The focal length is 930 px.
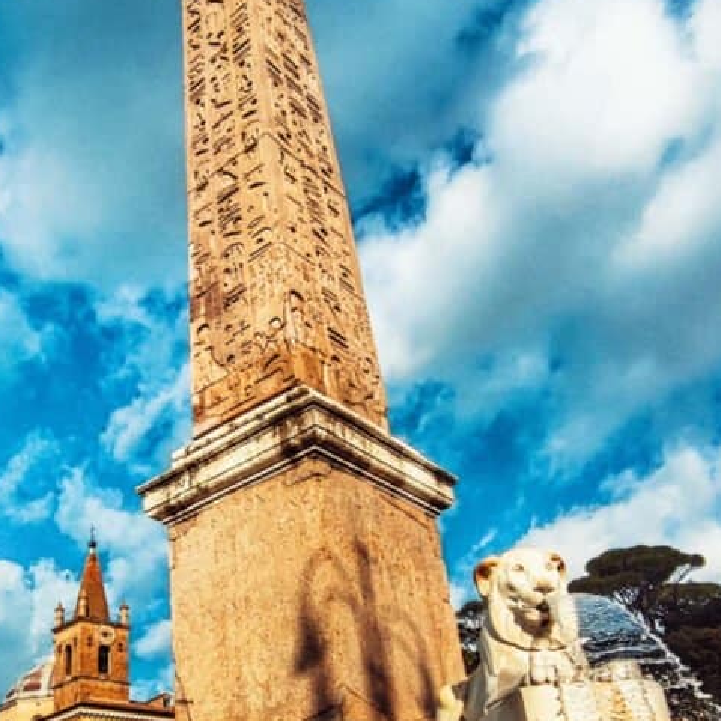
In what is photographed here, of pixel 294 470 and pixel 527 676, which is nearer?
pixel 527 676

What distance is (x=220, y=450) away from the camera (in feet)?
27.1

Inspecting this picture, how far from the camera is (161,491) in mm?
8615

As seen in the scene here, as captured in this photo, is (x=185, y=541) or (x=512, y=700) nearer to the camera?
(x=512, y=700)

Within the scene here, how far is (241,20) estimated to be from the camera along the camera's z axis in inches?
435

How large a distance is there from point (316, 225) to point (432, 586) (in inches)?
156

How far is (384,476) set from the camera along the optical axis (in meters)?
8.41

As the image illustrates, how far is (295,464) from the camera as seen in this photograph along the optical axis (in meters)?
7.79

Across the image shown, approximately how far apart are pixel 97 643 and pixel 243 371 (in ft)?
147

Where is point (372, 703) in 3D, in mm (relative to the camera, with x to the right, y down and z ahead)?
(72, 2627, 7112)

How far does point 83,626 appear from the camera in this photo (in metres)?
48.5

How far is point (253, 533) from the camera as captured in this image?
25.7 ft

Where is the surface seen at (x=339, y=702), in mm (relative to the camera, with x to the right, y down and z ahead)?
(-172, 2538, 6863)

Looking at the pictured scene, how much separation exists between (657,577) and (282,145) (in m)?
29.1

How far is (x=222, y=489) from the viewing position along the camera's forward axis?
8212 mm

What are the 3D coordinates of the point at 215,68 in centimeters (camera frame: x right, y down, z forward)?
(-175, -346, 1104)

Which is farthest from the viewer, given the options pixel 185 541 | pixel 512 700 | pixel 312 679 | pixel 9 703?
pixel 9 703

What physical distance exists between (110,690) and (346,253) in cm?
4438

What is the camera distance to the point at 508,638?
516cm

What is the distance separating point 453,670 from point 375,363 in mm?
3147

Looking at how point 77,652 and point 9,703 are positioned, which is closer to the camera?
point 77,652

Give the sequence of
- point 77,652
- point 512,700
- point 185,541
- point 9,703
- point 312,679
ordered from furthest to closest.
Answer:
point 9,703, point 77,652, point 185,541, point 312,679, point 512,700

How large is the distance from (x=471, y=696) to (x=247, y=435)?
10.4 feet
